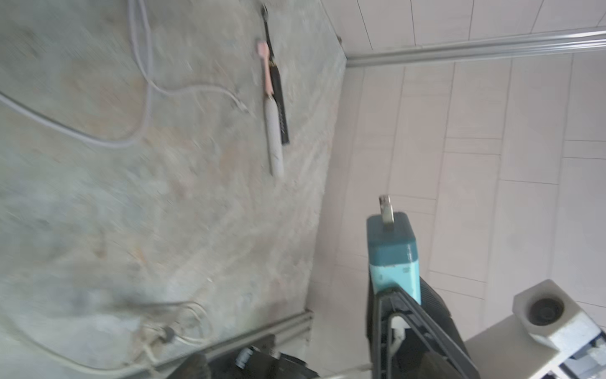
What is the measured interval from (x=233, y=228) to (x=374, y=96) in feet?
1.873

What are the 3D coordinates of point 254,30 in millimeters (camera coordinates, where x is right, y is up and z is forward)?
(-77, 239, 469)

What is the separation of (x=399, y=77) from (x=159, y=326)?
78.0 cm

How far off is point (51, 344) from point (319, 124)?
0.598 m

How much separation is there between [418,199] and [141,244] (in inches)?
24.57

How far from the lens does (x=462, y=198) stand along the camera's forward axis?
2.213ft

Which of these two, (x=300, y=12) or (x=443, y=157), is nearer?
(x=300, y=12)

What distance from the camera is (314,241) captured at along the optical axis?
0.753m

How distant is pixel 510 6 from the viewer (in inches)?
23.38

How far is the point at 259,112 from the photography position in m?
0.500

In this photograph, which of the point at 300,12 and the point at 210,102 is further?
the point at 300,12

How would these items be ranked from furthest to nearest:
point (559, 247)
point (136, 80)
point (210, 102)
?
point (559, 247) → point (210, 102) → point (136, 80)

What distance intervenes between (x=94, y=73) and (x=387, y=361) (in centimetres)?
33.8

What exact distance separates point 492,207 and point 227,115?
24.43 inches

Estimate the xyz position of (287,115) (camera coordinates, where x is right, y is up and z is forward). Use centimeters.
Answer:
(-3.1, 13.8, 57.8)

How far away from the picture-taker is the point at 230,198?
45.5cm

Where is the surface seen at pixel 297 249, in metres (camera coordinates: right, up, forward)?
(-0.013, -0.138, 0.674)

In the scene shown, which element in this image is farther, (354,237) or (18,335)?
(354,237)

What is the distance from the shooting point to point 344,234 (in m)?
0.788

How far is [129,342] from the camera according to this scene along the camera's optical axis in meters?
0.328

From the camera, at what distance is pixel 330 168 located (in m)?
0.839

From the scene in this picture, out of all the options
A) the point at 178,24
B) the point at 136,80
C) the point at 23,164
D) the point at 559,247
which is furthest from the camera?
the point at 559,247

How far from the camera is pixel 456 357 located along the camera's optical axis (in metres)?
0.161
